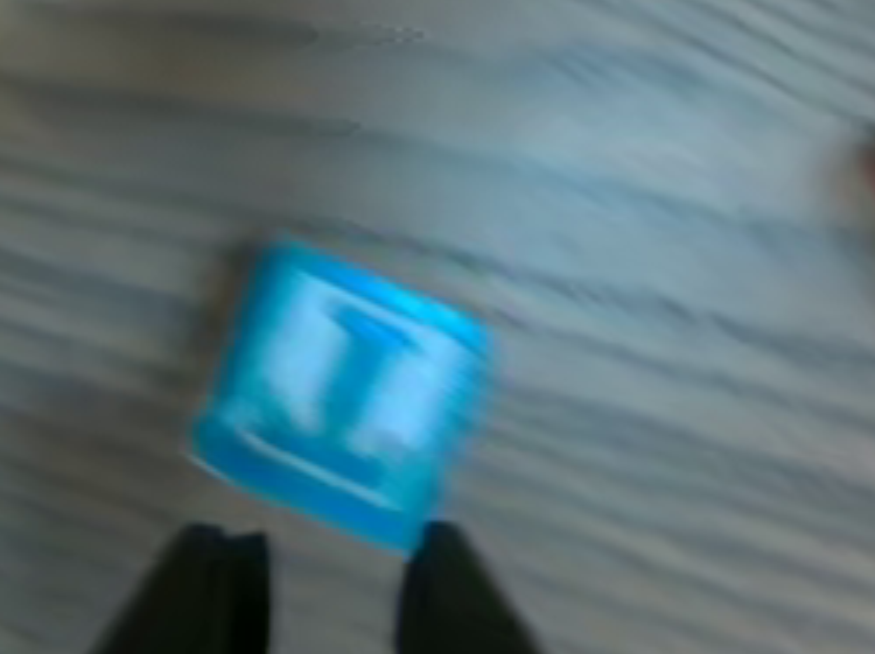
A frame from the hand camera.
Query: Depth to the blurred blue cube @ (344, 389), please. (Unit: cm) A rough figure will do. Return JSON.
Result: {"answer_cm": 14}
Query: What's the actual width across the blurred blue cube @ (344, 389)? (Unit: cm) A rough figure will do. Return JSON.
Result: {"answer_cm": 3}
